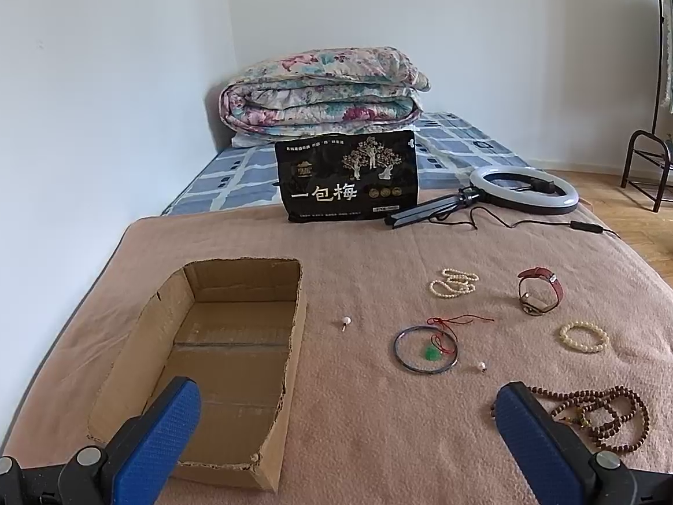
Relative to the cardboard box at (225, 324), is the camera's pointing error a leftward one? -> No
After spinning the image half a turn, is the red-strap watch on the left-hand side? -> Yes
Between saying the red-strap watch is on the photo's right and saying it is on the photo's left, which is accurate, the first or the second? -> The first
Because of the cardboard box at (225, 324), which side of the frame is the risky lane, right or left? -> Left
